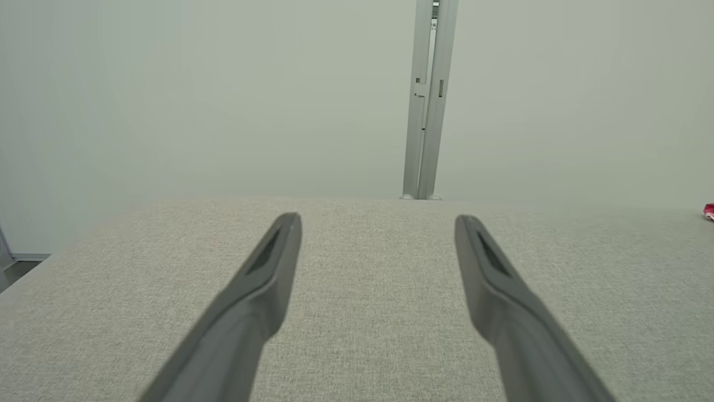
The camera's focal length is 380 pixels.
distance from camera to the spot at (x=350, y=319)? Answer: Estimated at 12.2 inches.
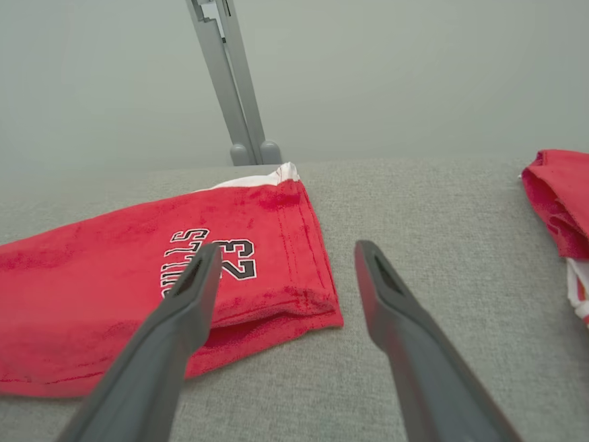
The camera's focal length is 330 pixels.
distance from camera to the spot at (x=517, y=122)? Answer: Estimated at 23.2 inches.
